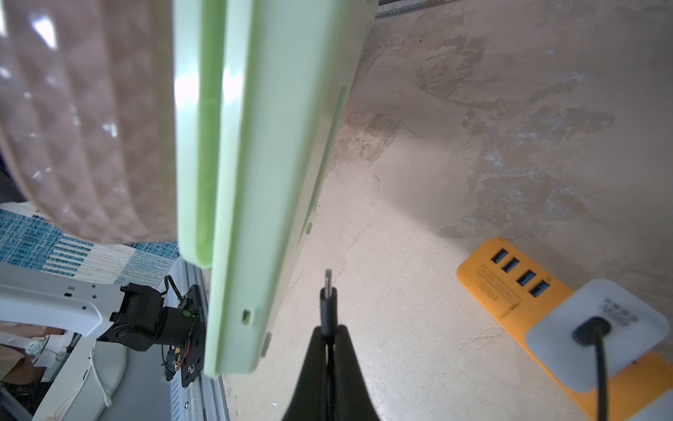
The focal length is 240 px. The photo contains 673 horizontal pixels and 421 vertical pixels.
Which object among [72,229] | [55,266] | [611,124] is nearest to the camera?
[72,229]

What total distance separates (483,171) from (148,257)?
86.6 cm

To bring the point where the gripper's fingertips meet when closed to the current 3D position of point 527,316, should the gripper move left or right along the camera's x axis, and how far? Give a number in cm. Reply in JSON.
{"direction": "right", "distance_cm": 13.9}

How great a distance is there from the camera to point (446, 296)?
0.769 ft

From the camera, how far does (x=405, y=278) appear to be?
0.879ft

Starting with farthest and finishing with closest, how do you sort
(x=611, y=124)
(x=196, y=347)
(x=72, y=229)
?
(x=196, y=347) → (x=611, y=124) → (x=72, y=229)

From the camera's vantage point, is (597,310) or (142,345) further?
(142,345)

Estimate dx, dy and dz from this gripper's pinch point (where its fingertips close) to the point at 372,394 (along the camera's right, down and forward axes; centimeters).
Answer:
(4.0, 12.5, 14.5)

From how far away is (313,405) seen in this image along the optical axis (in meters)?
0.061

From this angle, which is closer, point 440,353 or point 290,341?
point 440,353

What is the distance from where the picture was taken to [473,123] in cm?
29.4

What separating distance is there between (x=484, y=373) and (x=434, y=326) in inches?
1.89

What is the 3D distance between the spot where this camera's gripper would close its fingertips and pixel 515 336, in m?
0.154

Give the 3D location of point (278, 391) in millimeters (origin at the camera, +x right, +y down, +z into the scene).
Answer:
(-72, 225, 312)

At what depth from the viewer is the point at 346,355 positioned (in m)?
0.078

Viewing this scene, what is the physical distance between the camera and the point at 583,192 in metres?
0.202

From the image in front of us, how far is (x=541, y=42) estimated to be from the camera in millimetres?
283

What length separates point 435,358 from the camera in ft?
0.721

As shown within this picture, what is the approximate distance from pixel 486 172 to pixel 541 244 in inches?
3.40

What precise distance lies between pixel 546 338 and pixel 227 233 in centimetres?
20.1

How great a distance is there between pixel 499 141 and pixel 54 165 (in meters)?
0.337

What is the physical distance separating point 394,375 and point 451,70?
380 millimetres

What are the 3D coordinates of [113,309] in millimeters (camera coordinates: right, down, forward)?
(-361, 156, 388)

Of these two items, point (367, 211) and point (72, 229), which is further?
point (367, 211)

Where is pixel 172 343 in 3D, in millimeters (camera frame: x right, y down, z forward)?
(-315, 248, 465)

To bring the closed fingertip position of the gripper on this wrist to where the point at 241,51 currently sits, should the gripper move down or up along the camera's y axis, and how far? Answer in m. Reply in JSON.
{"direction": "up", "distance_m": 0.079}

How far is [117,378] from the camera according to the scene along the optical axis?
1.962 feet
